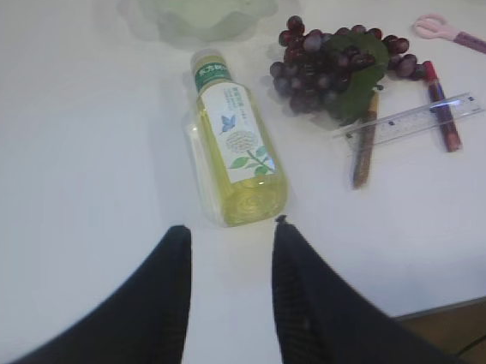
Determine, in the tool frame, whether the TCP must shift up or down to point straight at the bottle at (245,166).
For pointing at the bottle at (245,166), the required vertical shift in the end effector's frame is down.

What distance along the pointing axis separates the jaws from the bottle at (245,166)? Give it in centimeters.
The approach depth from the fingertips to the bottle at (245,166) is about 22.5 centimeters.

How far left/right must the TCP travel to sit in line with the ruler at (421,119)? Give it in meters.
Measured left/right from the fingertips, the ruler at (421,119) sits 0.212 meters to the right.

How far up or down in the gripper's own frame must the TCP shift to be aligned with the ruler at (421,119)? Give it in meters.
For the arm to point straight at the ruler at (421,119), its up/down shift in the gripper's own frame is 0.069 meters down.

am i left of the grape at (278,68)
yes

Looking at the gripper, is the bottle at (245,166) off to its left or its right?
To grasp the bottle at (245,166), the jaws have to slide right.

